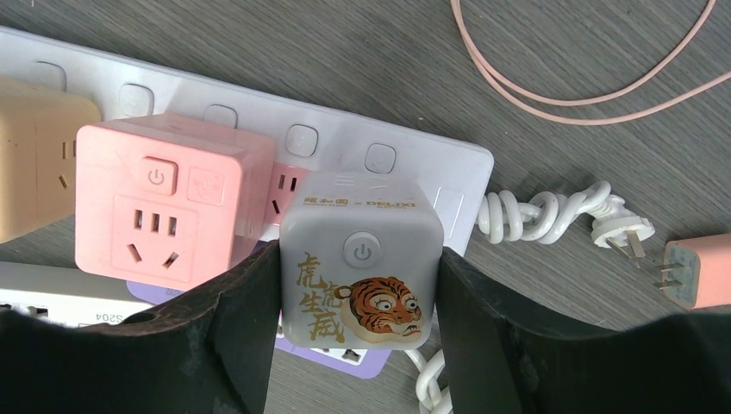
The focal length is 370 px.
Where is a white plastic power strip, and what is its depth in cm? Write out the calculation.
Pixel: (331, 140)
Edge pixels: (36, 35), (480, 204)
Span in pixels = √((480 - 36)² + (204 - 35)²) = 475 px
Actual span ≈ 23.5 cm
Distance from the camera = focal length · actual span / span in pixels = 370 · 23.5 / 475 = 18.3 cm
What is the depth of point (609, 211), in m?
0.223
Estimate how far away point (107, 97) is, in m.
0.182
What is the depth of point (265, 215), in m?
0.201
